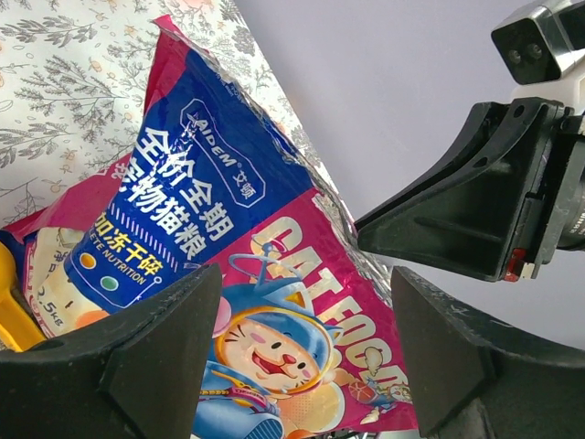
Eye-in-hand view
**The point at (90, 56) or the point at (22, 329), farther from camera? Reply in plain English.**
Farther: the point at (90, 56)

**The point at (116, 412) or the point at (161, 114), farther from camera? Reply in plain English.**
Farther: the point at (161, 114)

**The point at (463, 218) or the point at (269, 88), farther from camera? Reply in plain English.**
Farther: the point at (269, 88)

